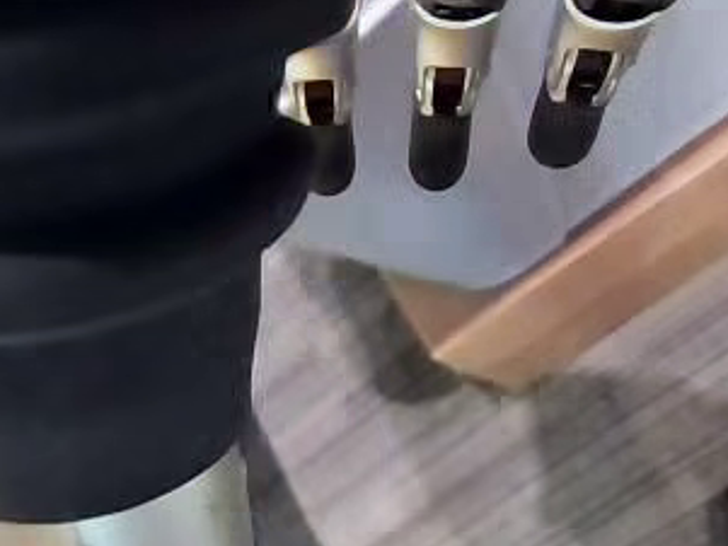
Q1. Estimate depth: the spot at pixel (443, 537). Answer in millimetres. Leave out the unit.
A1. 635

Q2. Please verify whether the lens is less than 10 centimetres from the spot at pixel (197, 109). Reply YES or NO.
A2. YES

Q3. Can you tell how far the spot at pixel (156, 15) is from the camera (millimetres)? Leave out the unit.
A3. 49

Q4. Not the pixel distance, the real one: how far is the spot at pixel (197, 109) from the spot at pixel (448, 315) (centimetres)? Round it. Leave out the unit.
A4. 43

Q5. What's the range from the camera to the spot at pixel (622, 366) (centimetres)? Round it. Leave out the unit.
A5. 60

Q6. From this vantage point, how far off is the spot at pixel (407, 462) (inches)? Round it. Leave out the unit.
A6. 26

